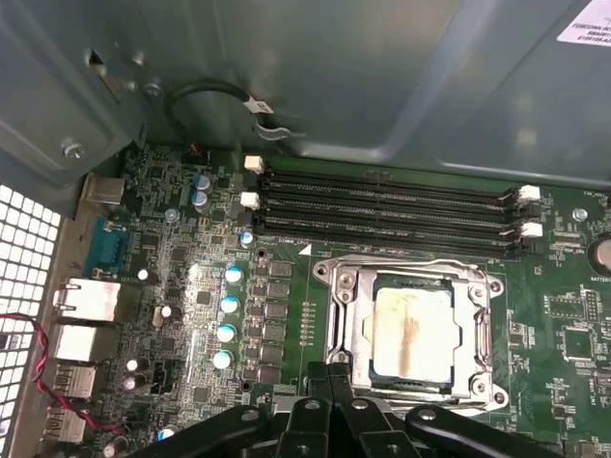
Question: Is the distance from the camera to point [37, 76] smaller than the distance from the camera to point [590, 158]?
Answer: Yes

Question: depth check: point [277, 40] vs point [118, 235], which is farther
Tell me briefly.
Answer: Looks like point [118, 235].

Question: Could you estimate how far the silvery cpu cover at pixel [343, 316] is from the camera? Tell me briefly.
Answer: I'd say 19.2 centimetres.

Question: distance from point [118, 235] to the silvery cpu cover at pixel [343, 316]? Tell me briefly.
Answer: 12.3 centimetres

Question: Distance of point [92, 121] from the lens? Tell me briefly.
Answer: About 13.7 centimetres from the camera.

